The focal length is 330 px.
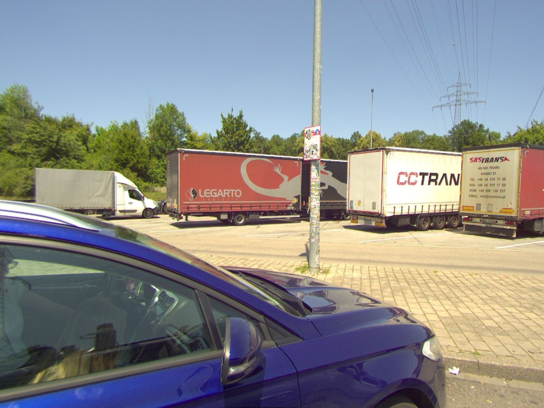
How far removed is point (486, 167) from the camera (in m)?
15.3

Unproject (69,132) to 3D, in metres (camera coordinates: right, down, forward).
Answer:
(-24.55, -8.30, 40.54)

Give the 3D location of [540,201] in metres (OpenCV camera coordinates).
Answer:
(12.30, -0.11, 15.40)

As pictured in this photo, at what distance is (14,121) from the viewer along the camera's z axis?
4094 cm

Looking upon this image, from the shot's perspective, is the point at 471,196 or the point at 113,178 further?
the point at 113,178

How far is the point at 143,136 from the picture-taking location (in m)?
46.2

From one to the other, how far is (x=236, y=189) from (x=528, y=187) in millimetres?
13990

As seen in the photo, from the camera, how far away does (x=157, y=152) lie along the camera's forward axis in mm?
44072

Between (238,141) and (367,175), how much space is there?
101 feet

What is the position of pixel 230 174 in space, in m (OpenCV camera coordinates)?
(-2.32, -1.56, 18.75)

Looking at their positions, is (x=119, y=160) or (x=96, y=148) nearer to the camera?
(x=119, y=160)

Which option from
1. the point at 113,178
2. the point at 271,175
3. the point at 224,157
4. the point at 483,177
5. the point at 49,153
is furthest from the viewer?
the point at 49,153

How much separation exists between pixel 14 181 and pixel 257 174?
76.6 feet

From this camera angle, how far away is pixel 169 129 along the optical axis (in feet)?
132

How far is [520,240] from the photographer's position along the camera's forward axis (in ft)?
44.6

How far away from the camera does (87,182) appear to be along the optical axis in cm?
2142

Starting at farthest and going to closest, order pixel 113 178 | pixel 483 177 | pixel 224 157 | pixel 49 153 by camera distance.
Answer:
1. pixel 49 153
2. pixel 113 178
3. pixel 224 157
4. pixel 483 177

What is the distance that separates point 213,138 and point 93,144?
17537 mm

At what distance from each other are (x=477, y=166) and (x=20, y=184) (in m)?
33.4

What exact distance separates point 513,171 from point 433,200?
4299 mm

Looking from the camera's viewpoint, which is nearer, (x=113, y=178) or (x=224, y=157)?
(x=224, y=157)

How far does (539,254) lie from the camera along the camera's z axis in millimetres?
10147

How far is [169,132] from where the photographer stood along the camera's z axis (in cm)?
4095
